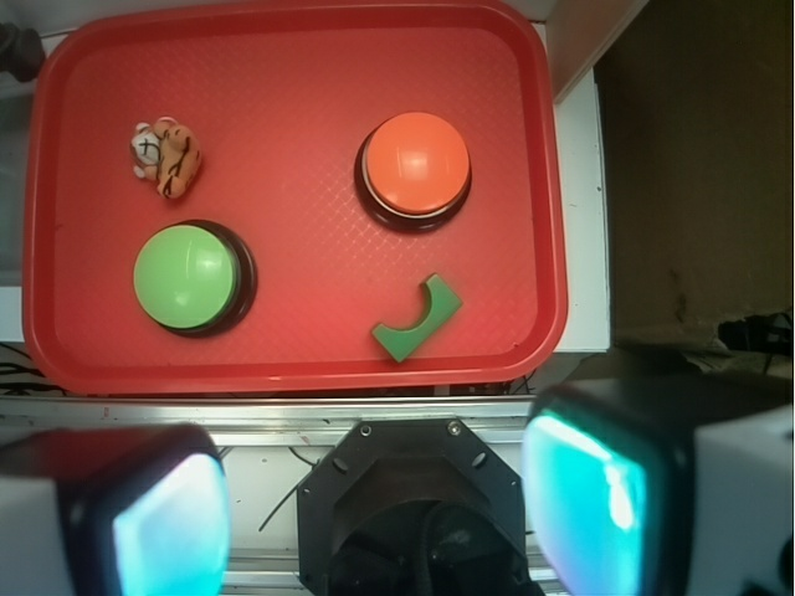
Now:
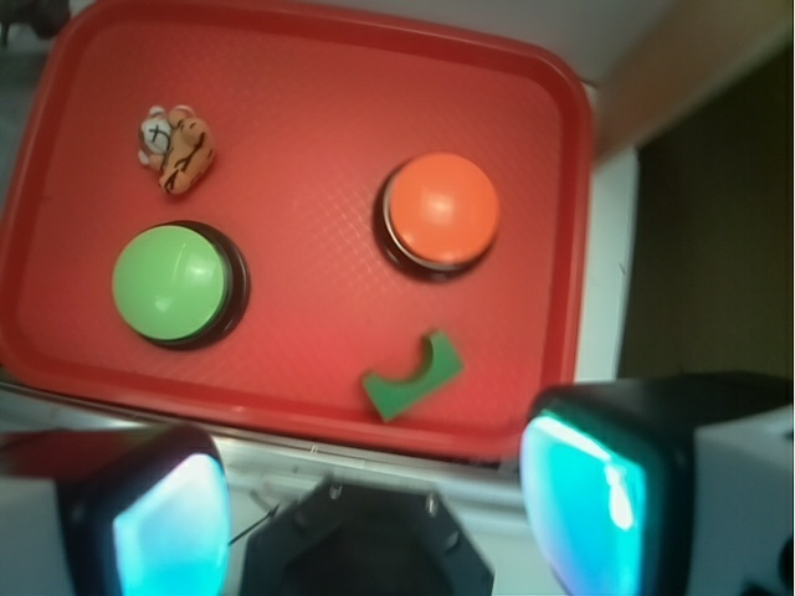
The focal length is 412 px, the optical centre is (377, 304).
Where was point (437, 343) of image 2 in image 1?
[435, 287]
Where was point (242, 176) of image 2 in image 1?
[231, 171]
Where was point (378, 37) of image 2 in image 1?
[329, 18]
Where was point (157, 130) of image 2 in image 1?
[146, 144]
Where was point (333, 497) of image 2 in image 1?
[365, 435]
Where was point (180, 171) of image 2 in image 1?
[174, 177]
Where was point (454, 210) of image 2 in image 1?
[428, 164]
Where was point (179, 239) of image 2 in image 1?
[185, 237]
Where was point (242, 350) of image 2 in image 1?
[261, 327]
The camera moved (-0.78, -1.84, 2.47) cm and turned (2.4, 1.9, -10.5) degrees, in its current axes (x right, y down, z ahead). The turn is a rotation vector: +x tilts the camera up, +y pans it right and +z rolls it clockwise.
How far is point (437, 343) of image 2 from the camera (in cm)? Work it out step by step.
Same point in image 1: (435, 287)
Lens distortion: small
Without the rotation = (435, 287) rotated by (-2.4, -1.9, 10.5) degrees = (422, 314)
Shift in y = 314 − 343 = -29 px
Pixels from centre = 314 − 304 = 10 px
Depth = (focal length × move down − pixels from centre × move ahead) ÷ shift = (412 × (-1.84) − 10 × 2.47) ÷ (-29) = (-758.08 − 24.7) ÷ (-29) = -782.78 ÷ (-29) = 27.0 cm
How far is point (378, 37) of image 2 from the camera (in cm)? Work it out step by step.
Same point in image 1: (329, 18)
Lens distortion: too large to triangulate
Estimated depth ≈ 29.2 cm
